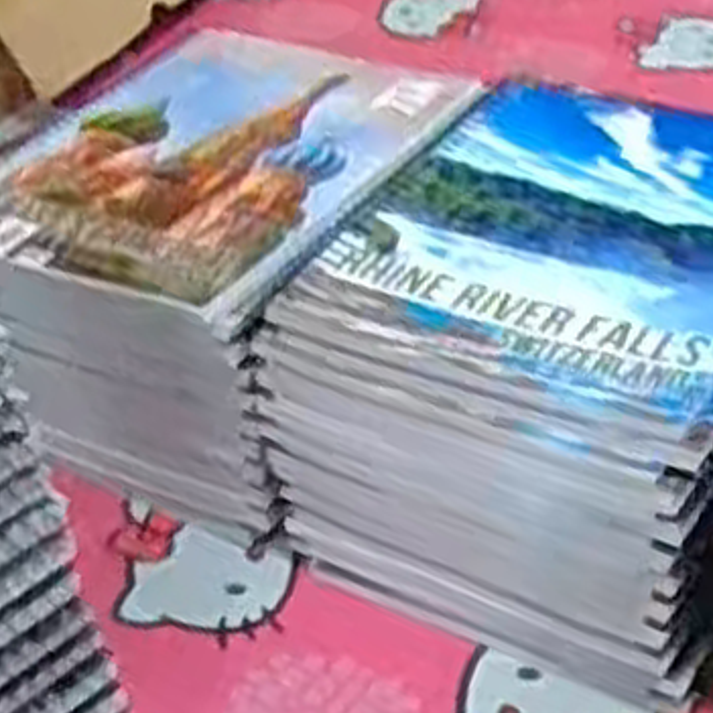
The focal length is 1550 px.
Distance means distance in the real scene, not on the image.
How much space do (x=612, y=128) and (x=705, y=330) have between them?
0.140 meters

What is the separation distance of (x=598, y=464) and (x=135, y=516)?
214mm

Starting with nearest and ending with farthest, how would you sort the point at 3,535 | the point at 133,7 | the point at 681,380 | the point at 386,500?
the point at 3,535, the point at 681,380, the point at 386,500, the point at 133,7

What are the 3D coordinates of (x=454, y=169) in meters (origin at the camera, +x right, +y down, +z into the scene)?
(0.037, -0.071, 0.589)

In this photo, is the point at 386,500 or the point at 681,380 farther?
the point at 386,500

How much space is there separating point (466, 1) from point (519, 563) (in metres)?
0.590

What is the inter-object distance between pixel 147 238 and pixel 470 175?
124 millimetres

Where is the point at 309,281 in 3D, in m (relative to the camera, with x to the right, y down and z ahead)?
(-0.016, -0.026, 0.528)

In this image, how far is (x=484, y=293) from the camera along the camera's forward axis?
0.521 m

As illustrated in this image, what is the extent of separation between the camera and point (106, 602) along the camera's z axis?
57.8cm

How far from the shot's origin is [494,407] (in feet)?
1.611

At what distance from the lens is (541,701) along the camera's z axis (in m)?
0.530

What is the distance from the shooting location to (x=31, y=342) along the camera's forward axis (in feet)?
1.921

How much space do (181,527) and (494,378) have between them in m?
0.178

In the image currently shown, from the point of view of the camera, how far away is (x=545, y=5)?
3.330ft

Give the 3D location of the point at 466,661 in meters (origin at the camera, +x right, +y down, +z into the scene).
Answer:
(0.038, 0.107, 0.546)

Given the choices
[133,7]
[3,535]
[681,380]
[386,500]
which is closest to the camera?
[3,535]

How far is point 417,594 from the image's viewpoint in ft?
1.866

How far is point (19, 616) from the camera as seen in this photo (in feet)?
1.339

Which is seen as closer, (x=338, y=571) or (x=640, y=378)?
(x=640, y=378)

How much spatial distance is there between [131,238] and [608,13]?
1.723ft

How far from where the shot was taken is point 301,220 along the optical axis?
1.841 feet

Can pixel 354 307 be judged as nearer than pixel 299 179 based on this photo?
Yes
